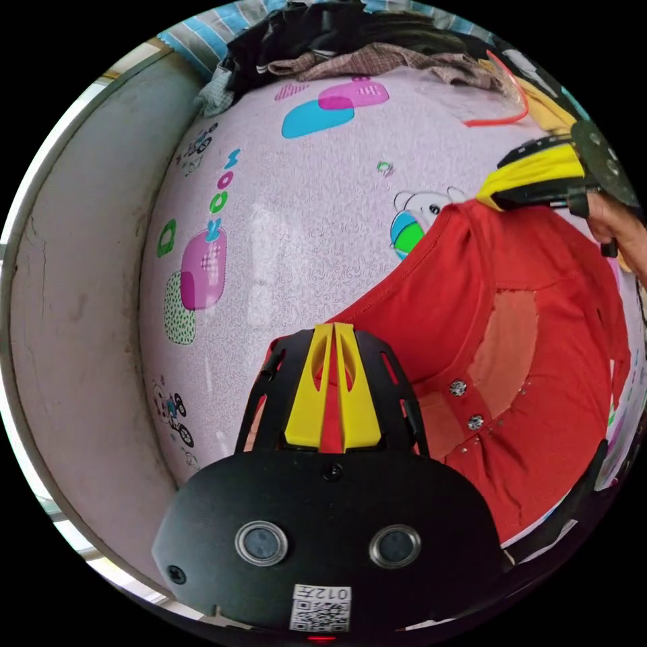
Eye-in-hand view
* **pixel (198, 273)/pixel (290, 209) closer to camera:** Pixel (290, 209)
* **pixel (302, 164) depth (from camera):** 181 millimetres
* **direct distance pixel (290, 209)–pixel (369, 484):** 235 millimetres
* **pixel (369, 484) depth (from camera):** 43 millimetres
